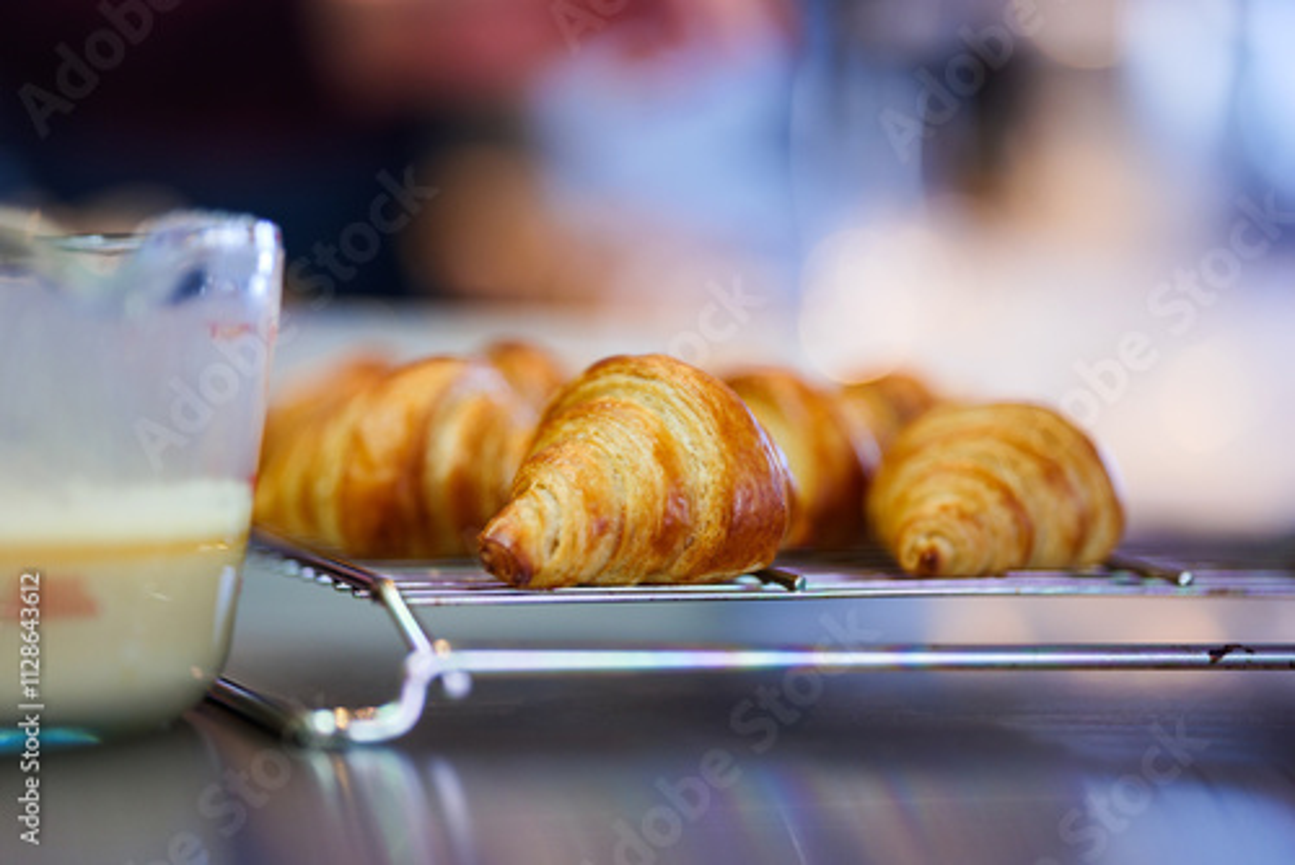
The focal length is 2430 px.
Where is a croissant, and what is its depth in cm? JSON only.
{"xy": [641, 483], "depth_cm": 74.9}
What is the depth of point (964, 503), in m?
0.826
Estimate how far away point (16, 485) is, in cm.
60.0
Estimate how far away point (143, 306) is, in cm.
61.0
